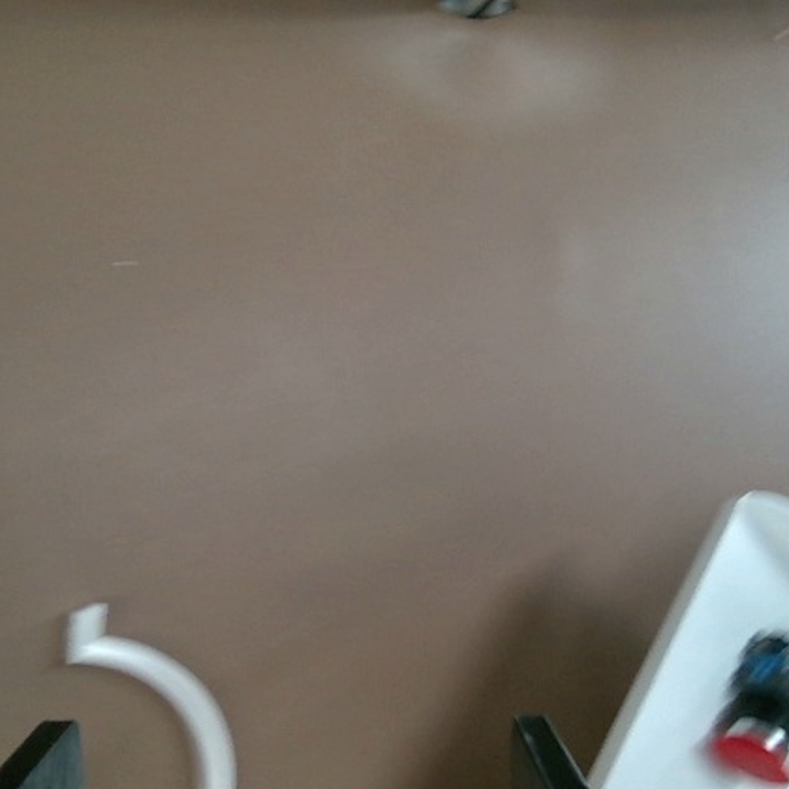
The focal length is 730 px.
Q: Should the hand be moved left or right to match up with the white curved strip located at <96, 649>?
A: left
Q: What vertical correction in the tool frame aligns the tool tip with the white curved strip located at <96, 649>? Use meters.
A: 0.055 down
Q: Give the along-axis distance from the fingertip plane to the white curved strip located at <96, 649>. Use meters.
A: 0.209
